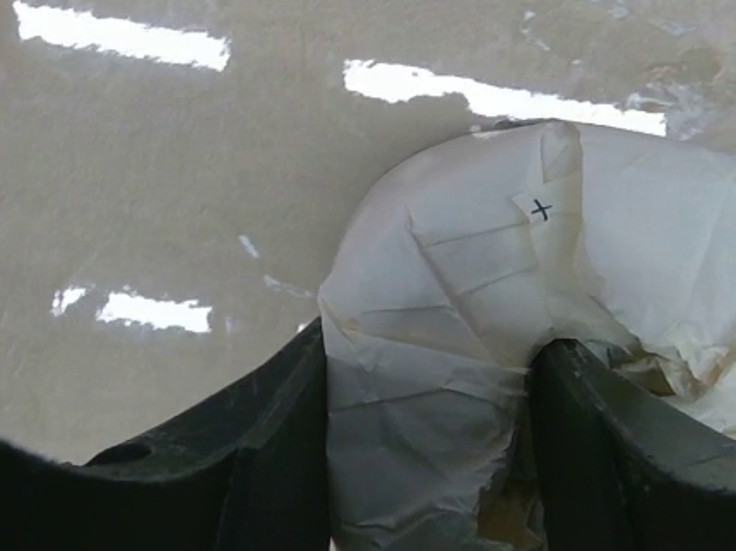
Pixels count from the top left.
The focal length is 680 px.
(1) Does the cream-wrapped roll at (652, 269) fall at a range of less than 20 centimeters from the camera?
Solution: Yes
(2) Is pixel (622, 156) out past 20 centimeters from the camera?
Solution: No
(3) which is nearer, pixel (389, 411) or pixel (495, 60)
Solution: pixel (389, 411)
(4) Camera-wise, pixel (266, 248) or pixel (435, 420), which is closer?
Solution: pixel (435, 420)
